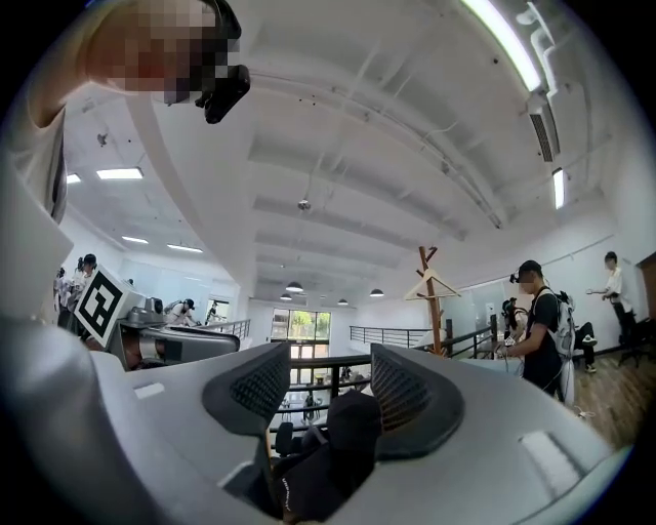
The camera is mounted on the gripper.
sensor-to-point at x=323, y=140 distance: 6 feet
distance from camera to the point at x=356, y=242: 16 feet
additional distance the point at x=302, y=313 beyond the point at x=358, y=268: 4 feet
